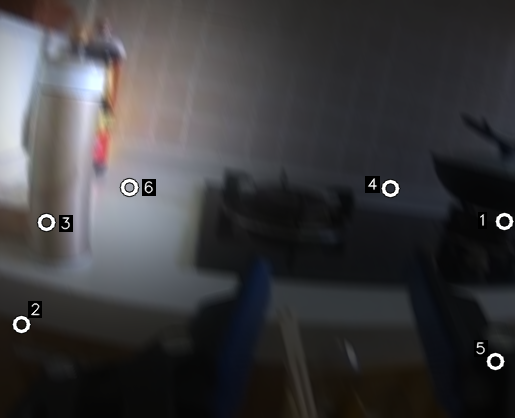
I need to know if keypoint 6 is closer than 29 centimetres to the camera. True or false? False.
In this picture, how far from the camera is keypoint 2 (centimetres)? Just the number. 35.6
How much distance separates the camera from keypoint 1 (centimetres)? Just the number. 68.4
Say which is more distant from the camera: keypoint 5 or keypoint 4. keypoint 4
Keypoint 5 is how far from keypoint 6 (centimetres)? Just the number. 70.4
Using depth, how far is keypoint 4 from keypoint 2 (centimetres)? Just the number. 86.5
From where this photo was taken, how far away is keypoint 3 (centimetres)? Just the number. 35.5
